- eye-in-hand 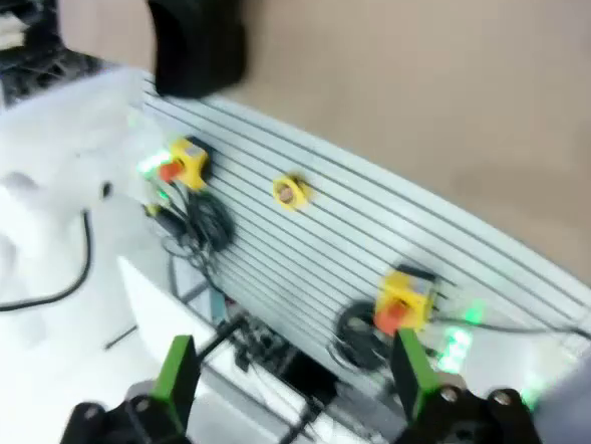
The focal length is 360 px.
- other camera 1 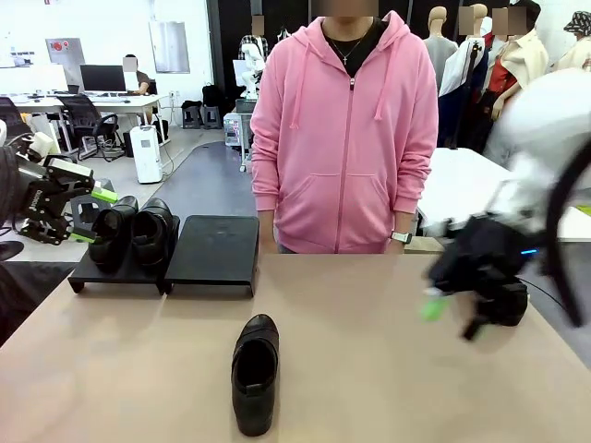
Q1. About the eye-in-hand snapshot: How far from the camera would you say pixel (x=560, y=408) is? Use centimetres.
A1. 44.2 cm

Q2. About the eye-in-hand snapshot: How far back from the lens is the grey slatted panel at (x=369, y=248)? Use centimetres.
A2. 57.8 cm

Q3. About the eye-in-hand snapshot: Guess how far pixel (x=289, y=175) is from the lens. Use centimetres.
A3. 60.9 cm

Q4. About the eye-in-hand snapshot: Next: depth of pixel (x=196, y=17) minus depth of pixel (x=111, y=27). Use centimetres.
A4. -21.0 cm

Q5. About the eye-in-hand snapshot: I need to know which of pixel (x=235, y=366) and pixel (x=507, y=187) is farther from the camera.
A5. Pixel (x=235, y=366)

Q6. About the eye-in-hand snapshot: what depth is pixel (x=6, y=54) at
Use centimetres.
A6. 153.8 cm

